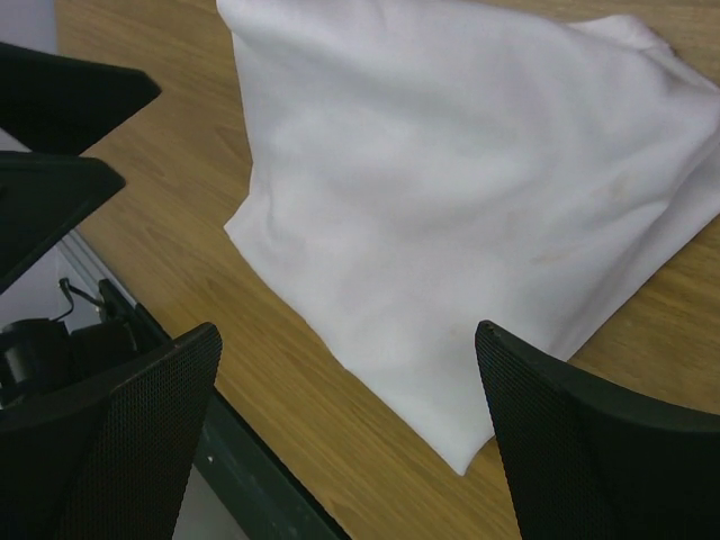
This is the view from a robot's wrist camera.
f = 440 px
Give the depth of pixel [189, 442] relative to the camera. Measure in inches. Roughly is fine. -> Approx. 5 in
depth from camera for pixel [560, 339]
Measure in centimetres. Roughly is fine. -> Approx. 18 cm
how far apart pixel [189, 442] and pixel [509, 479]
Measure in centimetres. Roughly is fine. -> Approx. 9 cm
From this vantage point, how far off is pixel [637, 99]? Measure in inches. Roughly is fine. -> Approx. 5 in
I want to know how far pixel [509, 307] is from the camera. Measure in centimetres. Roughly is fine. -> Approx. 19 cm
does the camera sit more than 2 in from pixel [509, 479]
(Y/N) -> Y
